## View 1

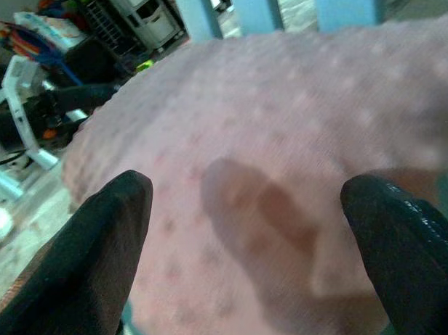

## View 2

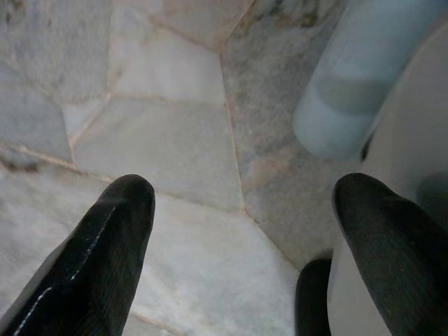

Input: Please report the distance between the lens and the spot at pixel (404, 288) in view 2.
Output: The depth is 6.3 cm.
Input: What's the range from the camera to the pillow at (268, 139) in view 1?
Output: The pillow at (268, 139) in view 1 sits about 12.7 cm away.
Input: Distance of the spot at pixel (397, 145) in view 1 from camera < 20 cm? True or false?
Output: True.
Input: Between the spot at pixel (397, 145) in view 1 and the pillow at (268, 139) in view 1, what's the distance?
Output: ~4.8 cm
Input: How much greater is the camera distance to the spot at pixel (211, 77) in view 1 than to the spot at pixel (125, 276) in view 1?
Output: Just about 12.8 cm.
